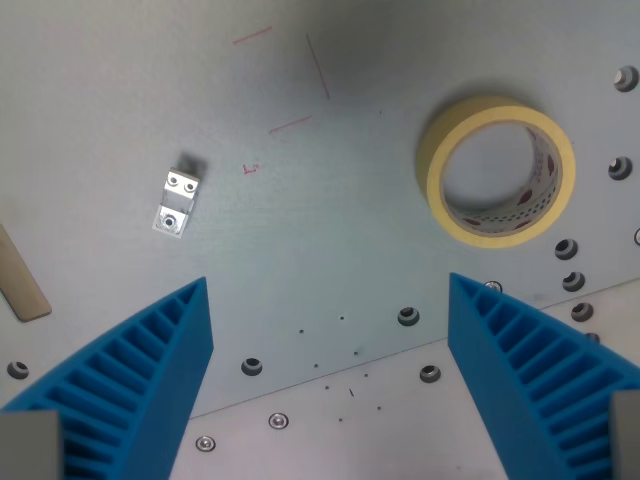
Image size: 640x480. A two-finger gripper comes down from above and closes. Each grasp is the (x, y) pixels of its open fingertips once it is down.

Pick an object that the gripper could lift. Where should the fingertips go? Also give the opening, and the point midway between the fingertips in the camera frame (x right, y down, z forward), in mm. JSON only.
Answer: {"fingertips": [[516, 143], [554, 105]], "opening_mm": 34, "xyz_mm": [147, -84, 422]}

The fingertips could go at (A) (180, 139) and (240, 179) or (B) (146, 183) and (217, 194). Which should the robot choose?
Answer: B

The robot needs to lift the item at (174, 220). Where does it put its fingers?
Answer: [[150, 189], [207, 210]]

